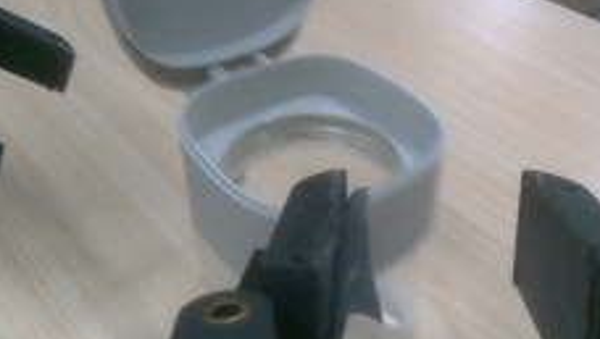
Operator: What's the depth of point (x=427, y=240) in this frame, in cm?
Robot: Estimated at 27.6 cm.
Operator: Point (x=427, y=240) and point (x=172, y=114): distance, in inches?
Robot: 6.9 in
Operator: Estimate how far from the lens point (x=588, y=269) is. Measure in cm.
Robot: Point (x=588, y=269) sits about 6.9 cm away.
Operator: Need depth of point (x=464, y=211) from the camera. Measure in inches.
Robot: Roughly 11.5 in.
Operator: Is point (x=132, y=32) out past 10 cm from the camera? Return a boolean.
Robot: true
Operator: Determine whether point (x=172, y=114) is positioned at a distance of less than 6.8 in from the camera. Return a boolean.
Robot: false
